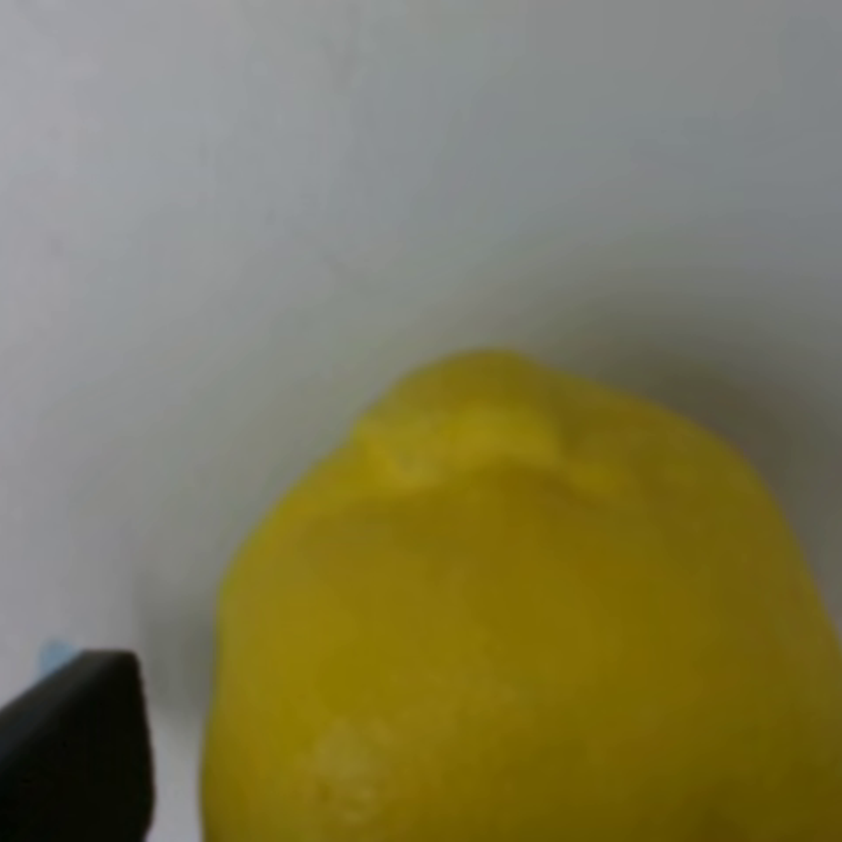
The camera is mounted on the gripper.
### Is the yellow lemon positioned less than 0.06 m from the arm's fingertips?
yes

